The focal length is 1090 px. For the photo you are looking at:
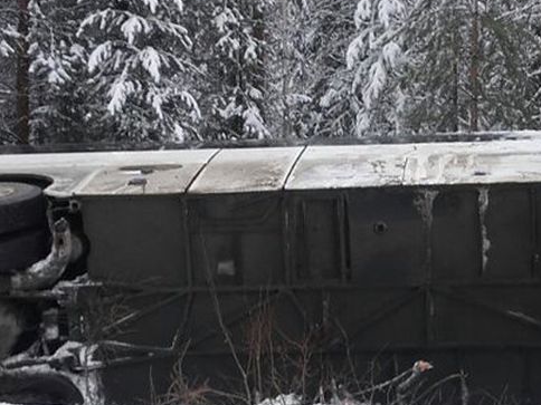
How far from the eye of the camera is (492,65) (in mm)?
19454

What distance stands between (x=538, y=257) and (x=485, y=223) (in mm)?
564

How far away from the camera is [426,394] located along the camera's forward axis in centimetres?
1008

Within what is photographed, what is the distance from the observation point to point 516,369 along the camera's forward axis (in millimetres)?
9932

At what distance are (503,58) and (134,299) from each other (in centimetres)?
1093

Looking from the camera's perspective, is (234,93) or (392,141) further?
(234,93)

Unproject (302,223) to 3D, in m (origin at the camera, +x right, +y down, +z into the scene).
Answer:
(0.30, 0.20, 10.10)

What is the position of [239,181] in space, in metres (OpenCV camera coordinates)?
(-0.29, -0.20, 10.41)

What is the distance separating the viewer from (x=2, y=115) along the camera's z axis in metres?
22.2

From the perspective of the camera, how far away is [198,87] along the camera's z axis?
70.8 ft

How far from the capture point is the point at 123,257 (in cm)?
1038

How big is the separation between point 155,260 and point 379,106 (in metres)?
13.9

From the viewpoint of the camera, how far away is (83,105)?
20.6 metres

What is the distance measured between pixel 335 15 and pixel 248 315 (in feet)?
57.8

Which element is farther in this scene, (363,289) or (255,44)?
(255,44)

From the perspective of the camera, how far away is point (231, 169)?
10852 mm

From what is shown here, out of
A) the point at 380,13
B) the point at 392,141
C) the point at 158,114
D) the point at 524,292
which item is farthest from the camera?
the point at 380,13

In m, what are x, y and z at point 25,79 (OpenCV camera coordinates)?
(-4.43, -2.22, 20.19)

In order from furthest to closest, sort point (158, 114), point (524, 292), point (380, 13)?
point (380, 13) > point (158, 114) > point (524, 292)

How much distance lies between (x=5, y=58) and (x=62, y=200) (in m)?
10.8

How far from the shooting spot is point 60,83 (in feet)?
63.7

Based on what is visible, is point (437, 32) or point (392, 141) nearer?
point (392, 141)

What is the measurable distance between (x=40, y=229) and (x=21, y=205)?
0.35 metres
